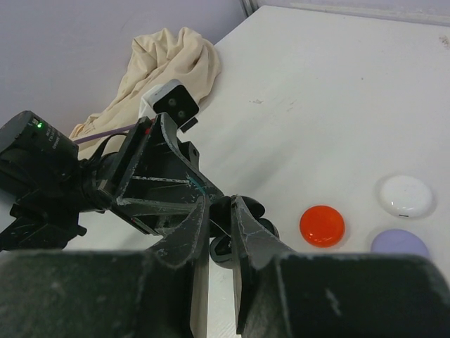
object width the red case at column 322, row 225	4.9 centimeters.
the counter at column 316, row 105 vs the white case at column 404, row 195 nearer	The white case.
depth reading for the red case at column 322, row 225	30.4 centimeters.
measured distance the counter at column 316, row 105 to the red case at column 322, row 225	21.3 centimeters.
